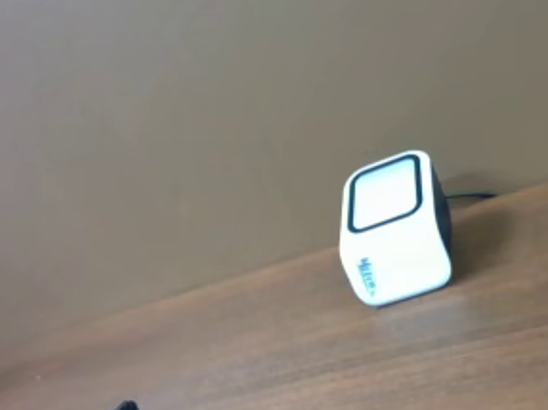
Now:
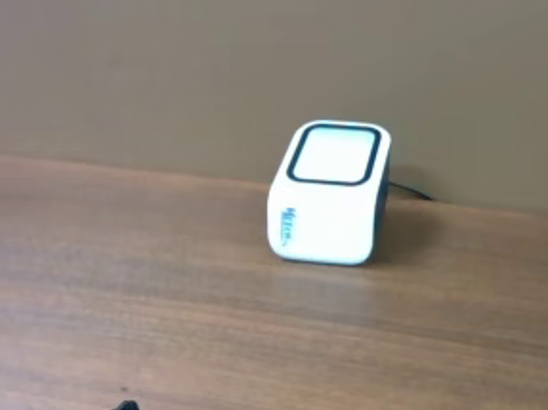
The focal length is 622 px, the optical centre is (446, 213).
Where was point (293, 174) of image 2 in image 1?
[354, 227]
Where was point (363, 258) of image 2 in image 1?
[447, 277]
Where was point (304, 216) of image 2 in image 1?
[378, 261]
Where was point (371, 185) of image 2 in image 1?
[426, 208]
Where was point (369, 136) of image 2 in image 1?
[409, 163]
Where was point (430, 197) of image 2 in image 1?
[493, 194]
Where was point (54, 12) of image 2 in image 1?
[111, 174]
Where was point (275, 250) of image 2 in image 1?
[367, 302]
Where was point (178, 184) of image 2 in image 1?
[269, 276]
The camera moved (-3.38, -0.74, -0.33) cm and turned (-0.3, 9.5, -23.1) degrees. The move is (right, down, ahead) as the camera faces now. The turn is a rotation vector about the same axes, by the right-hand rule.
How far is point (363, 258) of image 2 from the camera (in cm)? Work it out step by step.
Match in image 1: (447, 277)
Lens distortion: small
Without the rotation = (447, 277) rotated by (0.3, -9.5, 23.1) degrees = (321, 249)
Disparity in x = 321 - 363 = -42 px
Pixels from centre = 321 - 446 = -125 px
Depth = (focal length · move right - pixels from centre · move ahead) / disparity = (622 · (-3.38) - (-125) · (-0.33)) / (-42) = (-2102.36 - 41.25) / (-42) = -2143.61 / (-42) = 51.0 cm
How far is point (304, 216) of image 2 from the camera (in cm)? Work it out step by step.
Match in image 1: (378, 261)
Lens distortion: small
Without the rotation = (378, 261) rotated by (0.3, -9.5, 23.1) degrees = (260, 207)
Disparity in x = 260 - 304 = -44 px
Pixels from centre = 260 - 446 = -186 px
Depth = (focal length · move right - pixels from centre · move ahead) / disparity = (622 · (-3.38) - (-186) · (-0.33)) / (-44) = (-2102.36 - 61.38) / (-44) = -2163.74 / (-44) = 49.2 cm
